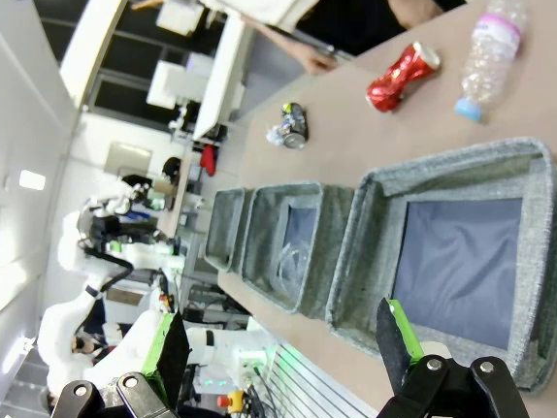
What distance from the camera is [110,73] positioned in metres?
4.979

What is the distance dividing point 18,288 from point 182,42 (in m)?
4.376

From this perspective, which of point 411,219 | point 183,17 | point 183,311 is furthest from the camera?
point 183,17

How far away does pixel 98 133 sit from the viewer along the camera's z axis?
17.716 feet

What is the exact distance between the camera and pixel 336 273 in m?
0.461

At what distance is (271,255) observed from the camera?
80.4 centimetres

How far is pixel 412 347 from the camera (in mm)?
107

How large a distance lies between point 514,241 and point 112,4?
5.907m

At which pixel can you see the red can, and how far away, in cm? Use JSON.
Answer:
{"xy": [404, 76], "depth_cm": 47.5}

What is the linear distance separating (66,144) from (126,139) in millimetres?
1062

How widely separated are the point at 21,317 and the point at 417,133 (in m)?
5.200

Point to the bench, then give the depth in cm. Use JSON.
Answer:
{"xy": [340, 136], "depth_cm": 67.9}

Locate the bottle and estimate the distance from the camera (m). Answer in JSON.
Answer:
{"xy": [486, 51], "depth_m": 0.333}

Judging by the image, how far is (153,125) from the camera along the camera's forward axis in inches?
222.47

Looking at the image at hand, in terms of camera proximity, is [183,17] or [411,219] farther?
[183,17]

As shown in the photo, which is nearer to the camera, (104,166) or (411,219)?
(411,219)

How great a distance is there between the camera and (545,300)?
256mm

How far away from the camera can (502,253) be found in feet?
1.034

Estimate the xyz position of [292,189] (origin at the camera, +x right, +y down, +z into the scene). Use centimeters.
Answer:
(2.8, -3.9, 70.2)

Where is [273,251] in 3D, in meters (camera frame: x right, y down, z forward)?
(-0.012, 0.097, 0.804)
